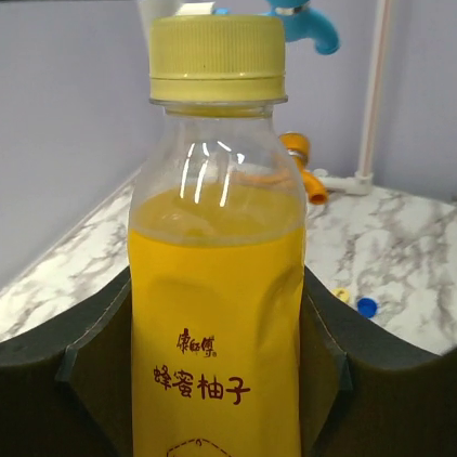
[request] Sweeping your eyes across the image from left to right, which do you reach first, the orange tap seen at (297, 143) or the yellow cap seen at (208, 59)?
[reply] the yellow cap
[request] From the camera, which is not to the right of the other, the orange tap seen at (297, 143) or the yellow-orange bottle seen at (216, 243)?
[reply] the yellow-orange bottle
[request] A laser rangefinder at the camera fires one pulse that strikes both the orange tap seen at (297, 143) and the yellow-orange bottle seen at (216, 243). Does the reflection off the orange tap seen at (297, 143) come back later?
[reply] yes
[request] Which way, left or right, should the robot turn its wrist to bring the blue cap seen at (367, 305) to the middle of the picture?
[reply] right
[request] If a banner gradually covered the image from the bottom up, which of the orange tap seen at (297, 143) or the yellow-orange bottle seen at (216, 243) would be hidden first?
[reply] the yellow-orange bottle
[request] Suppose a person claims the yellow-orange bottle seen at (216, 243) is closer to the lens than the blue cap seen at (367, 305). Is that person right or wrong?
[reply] right
